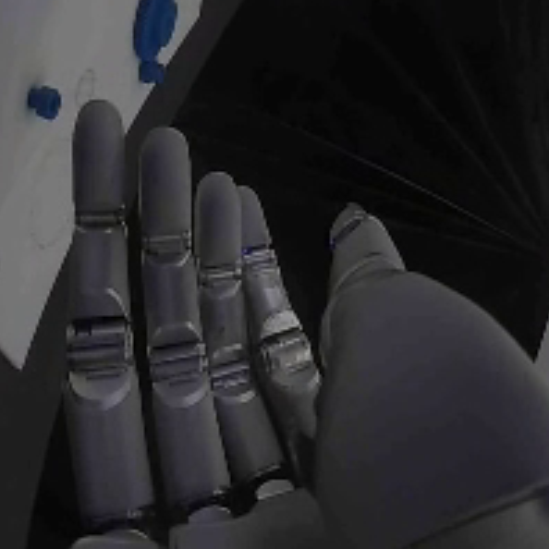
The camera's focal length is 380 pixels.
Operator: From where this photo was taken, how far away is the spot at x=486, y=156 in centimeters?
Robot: 95.2 centimeters
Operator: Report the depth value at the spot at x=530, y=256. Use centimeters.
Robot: 103.6 centimeters
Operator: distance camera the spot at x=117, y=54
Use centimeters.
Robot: 27.7 centimeters
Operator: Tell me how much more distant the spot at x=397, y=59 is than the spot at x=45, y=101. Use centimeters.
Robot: 68.9 centimeters
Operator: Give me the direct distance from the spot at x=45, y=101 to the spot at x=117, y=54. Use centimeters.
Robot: 13.4 centimeters
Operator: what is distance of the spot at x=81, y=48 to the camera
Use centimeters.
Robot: 19.9 centimeters
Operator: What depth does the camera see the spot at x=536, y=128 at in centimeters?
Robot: 94.9 centimeters
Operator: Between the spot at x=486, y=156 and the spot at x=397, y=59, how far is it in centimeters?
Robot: 36.6 centimeters
